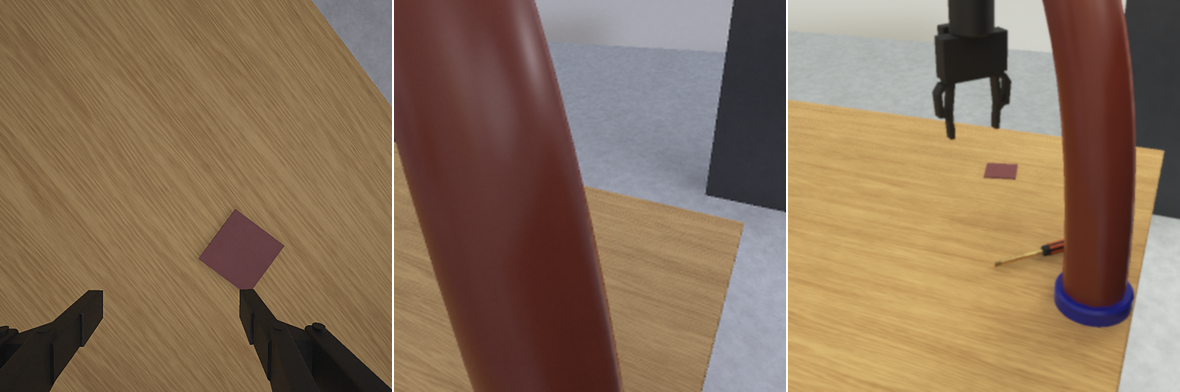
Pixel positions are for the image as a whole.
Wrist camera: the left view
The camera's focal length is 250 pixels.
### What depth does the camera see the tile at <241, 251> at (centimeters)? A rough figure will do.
22 cm

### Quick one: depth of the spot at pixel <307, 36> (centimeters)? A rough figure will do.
22 cm

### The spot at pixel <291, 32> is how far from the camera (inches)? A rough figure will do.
9 in

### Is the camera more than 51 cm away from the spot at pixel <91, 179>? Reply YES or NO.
NO

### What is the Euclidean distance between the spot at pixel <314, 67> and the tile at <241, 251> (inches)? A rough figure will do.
7 in

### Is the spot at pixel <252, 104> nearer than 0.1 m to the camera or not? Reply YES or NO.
NO

